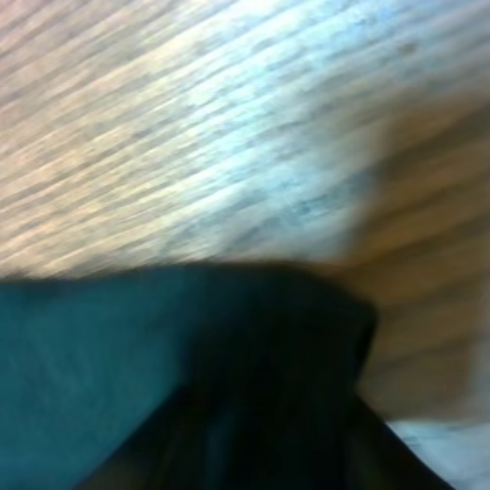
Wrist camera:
the black fabric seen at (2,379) forward separation from the fingertips along the gripper's axis ... 2 cm
hand lateral shift for the black fabric ... Left: 7 cm
